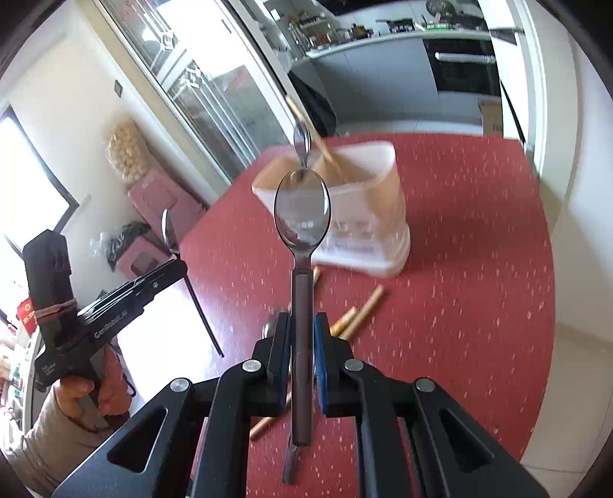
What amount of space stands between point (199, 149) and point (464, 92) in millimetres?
1823

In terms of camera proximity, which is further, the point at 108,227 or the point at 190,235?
the point at 108,227

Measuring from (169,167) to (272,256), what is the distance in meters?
1.452

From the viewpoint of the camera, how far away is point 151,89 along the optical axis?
29.53 inches

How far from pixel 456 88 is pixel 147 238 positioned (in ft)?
7.981

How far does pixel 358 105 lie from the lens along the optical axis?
1.728 m

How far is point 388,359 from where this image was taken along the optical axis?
209 mm

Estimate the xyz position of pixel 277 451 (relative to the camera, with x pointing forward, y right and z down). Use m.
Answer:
(0.191, -0.025, 0.203)

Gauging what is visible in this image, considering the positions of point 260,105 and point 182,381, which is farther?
point 260,105

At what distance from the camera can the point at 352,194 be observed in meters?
0.180

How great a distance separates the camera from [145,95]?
2.481 feet

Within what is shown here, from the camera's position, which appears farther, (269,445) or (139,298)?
(269,445)

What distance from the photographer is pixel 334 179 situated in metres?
0.244

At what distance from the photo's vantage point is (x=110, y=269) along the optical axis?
4.337ft

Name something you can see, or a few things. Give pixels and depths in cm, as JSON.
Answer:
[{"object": "red table", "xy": [460, 249], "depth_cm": 23.9}, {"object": "holder", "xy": [368, 230], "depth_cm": 21.5}]

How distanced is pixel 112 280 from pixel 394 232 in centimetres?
191.6

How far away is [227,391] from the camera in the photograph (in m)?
0.063

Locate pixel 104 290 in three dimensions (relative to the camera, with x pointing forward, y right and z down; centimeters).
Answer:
(134.5, -152.2, 22.1)
